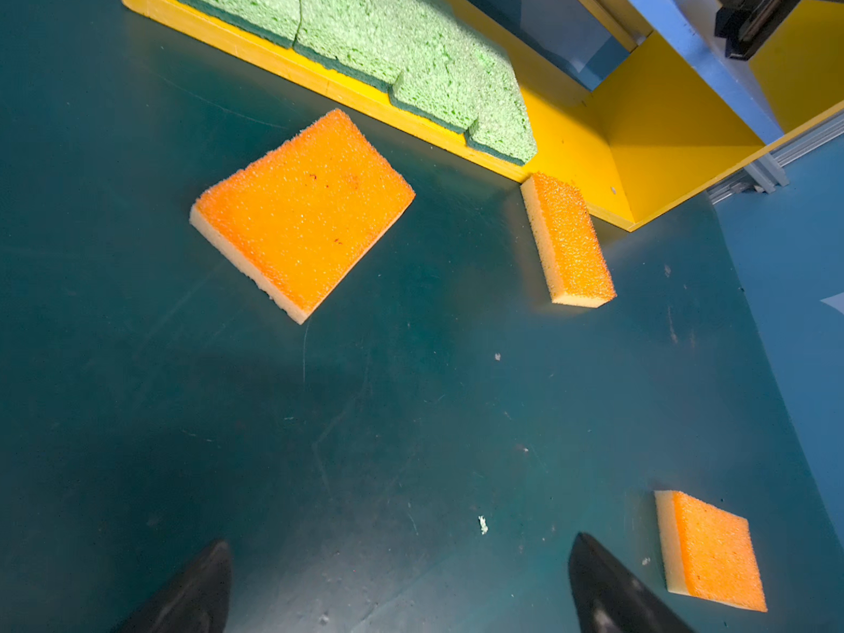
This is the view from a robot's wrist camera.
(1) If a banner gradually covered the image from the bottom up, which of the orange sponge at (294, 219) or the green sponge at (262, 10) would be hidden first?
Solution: The orange sponge.
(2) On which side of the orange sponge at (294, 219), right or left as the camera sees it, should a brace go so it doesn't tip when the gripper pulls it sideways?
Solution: Right.
